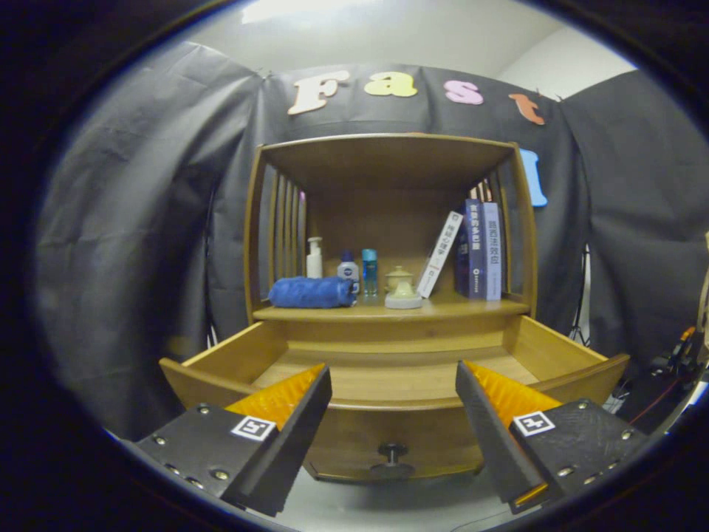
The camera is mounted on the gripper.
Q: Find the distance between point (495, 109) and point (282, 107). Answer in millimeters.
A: around 974 millimeters
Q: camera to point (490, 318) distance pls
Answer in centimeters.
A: around 44.2 centimeters
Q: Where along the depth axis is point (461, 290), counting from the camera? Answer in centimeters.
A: around 60.2 centimeters
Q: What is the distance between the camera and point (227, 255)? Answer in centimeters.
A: around 77.9 centimeters
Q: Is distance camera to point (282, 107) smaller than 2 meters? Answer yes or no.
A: yes
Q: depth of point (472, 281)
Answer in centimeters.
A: around 51.2 centimeters
